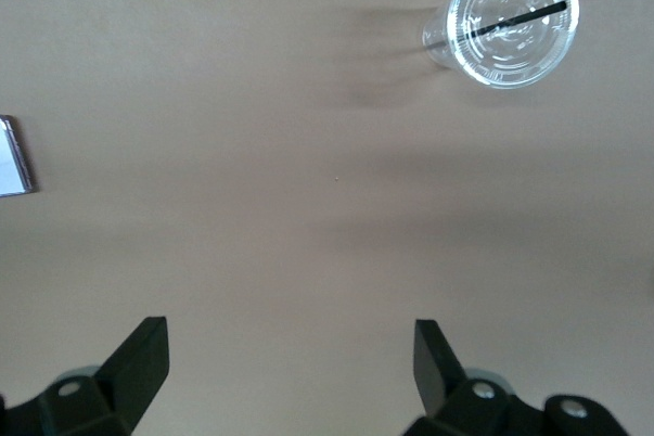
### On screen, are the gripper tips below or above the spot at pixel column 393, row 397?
The gripper tips appear above the spot at pixel column 393, row 397 in the photo.

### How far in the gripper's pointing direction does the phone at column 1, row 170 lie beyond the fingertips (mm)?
Counting only the direction the gripper points, the phone at column 1, row 170 is ahead of the jaw tips by 291 millimeters.

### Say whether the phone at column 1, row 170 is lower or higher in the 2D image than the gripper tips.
The phone at column 1, row 170 is higher in the 2D image.

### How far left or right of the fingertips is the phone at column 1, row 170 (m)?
The side offset from the fingertips to the phone at column 1, row 170 works out to 0.332 meters to the left.

